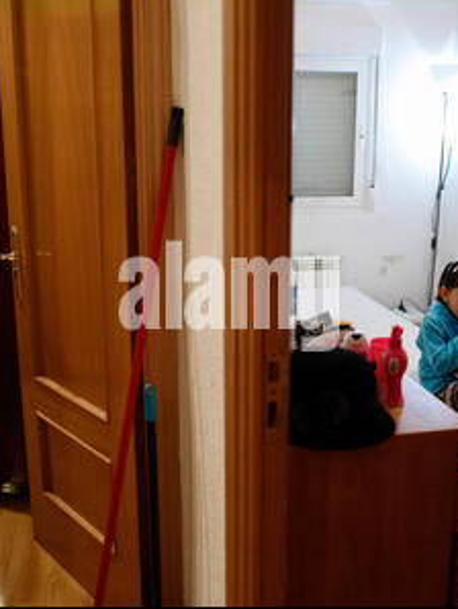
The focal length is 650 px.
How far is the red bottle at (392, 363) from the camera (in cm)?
168.5
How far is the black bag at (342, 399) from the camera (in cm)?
150.6
